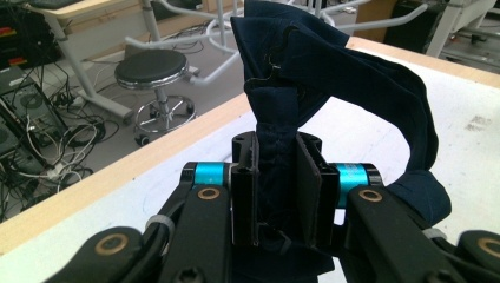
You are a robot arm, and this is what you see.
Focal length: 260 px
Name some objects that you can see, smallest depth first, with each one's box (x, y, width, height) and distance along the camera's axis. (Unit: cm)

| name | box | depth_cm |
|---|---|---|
| wooden desk | [0, 38, 500, 244] | 29.4 |
| black round stool | [114, 50, 82, 95] | 107.5 |
| black computer tower | [0, 111, 46, 76] | 117.6 |
| black computer tower | [0, 66, 67, 81] | 121.7 |
| wooden desk | [27, 0, 181, 124] | 160.6 |
| black computer tower | [383, 1, 63, 52] | 188.4 |

